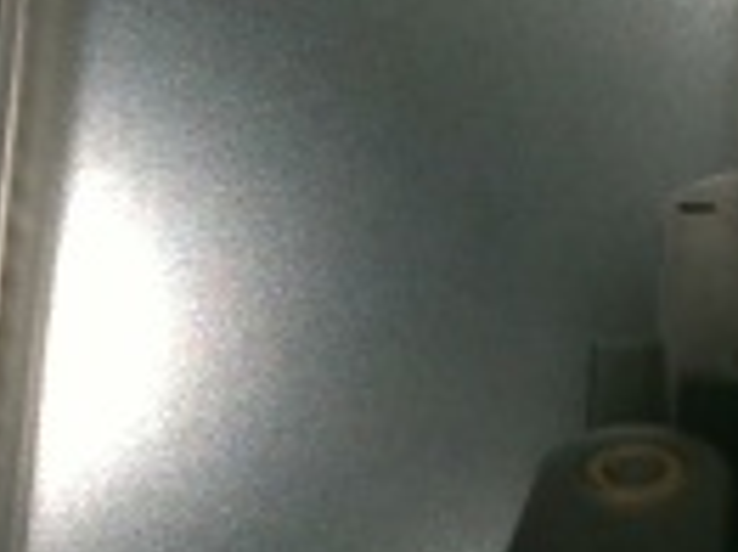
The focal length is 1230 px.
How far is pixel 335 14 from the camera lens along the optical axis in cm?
10.6

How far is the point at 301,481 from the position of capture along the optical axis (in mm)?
102

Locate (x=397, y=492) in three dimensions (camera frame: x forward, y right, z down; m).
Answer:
(0.100, 0.003, 0.017)

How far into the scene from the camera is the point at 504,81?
101mm

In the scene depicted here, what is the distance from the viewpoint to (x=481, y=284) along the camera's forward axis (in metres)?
0.100

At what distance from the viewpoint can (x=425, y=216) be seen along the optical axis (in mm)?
102

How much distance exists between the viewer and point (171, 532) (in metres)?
0.104

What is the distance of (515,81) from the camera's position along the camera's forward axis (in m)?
0.101

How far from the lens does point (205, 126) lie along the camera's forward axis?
107 millimetres

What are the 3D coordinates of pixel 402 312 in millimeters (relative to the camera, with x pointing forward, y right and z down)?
(101, 3, 3)

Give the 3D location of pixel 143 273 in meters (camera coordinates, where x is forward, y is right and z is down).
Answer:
(0.107, -0.017, 0.000)

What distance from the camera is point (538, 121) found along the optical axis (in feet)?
0.329
